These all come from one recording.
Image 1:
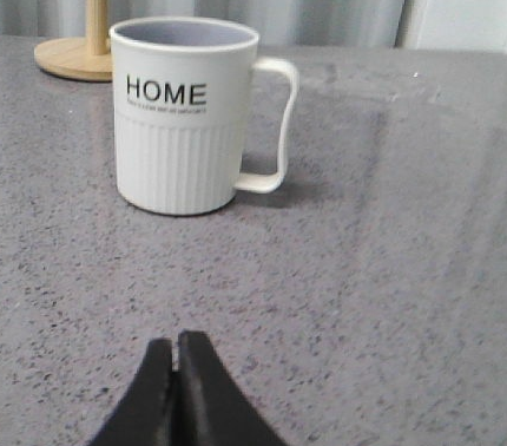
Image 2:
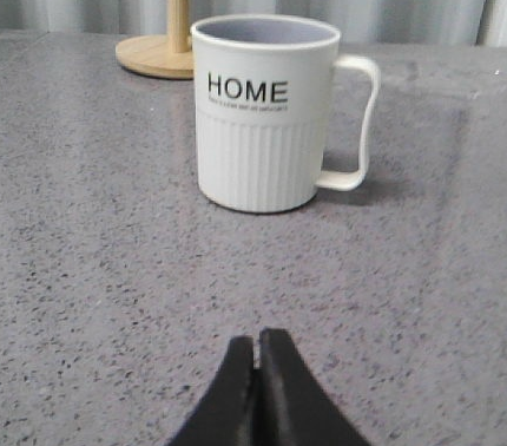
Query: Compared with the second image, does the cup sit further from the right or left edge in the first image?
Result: right
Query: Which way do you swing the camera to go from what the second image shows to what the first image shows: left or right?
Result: right
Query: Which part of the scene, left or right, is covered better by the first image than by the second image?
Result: right
